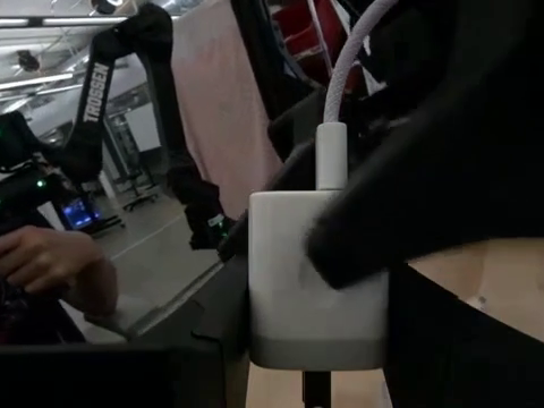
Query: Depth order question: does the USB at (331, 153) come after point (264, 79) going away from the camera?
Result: no
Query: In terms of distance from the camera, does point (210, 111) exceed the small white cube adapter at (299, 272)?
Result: yes
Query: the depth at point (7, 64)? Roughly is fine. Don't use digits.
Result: one hundred fifty-eight inches
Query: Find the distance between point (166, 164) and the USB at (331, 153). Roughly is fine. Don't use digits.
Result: twenty-three inches
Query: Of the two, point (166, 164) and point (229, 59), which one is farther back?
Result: point (229, 59)
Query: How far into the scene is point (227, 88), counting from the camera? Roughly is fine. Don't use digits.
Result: eighty-eight inches
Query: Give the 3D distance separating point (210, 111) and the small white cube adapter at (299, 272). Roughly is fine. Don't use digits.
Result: ninety-five inches
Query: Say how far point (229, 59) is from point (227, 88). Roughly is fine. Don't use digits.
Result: seven inches
